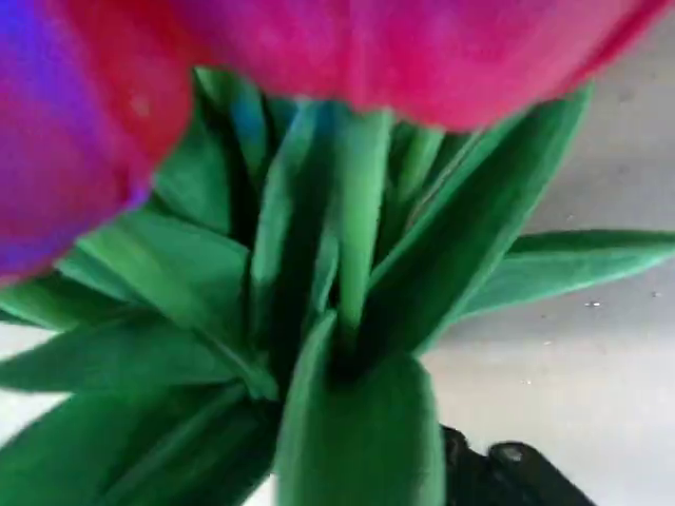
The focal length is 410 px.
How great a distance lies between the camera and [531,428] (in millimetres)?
214

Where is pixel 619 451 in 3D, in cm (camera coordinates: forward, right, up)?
(22.6, 15.6, -10.9)

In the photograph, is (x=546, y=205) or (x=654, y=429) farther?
(x=654, y=429)

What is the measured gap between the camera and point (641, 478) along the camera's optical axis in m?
0.251

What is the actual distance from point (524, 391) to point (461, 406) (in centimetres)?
3.3

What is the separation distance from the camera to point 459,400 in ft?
0.654

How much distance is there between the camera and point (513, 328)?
15.6cm

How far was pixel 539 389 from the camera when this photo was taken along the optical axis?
0.604 ft

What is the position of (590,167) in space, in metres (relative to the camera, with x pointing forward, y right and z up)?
(0.105, 0.065, 0.023)

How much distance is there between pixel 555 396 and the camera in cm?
18.8

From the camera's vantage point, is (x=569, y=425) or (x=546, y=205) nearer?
(x=546, y=205)

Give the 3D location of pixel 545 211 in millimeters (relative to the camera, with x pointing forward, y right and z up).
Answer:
(116, 58, 13)

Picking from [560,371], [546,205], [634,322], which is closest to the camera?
[546,205]

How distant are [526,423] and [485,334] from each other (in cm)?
8.4

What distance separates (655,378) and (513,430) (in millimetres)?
76

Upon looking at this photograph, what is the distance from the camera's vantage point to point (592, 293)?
0.456 ft

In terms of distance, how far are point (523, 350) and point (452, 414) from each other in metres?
0.068

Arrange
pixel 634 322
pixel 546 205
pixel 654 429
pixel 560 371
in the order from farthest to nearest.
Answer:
pixel 654 429
pixel 560 371
pixel 634 322
pixel 546 205

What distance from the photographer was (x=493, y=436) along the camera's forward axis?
22.7 cm

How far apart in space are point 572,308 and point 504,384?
0.185 feet

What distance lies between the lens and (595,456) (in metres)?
0.234

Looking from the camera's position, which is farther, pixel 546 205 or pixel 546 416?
pixel 546 416
